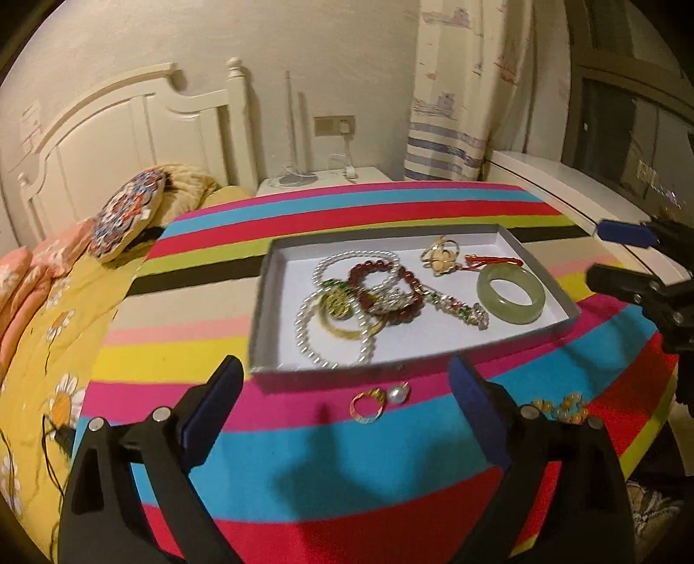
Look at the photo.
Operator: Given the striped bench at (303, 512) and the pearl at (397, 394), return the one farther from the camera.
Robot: the pearl
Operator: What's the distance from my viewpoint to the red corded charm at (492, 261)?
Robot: approximately 25.3 centimeters
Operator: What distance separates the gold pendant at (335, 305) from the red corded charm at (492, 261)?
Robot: approximately 17.1 centimeters
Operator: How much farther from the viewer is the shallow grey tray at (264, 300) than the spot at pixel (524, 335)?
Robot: approximately 5.2 centimeters
